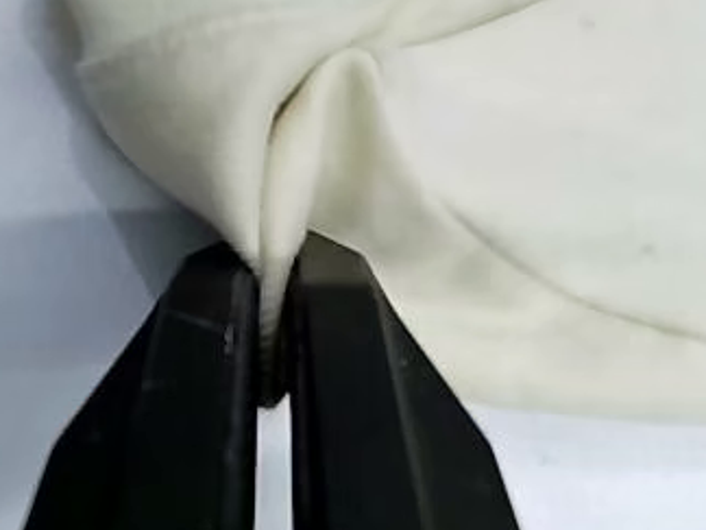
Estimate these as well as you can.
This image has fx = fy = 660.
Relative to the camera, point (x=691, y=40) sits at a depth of 12.5 cm.
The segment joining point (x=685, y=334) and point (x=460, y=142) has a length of 5.7 cm.
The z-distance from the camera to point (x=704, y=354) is 12.8 cm.
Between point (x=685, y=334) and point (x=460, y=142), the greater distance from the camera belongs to point (x=685, y=334).
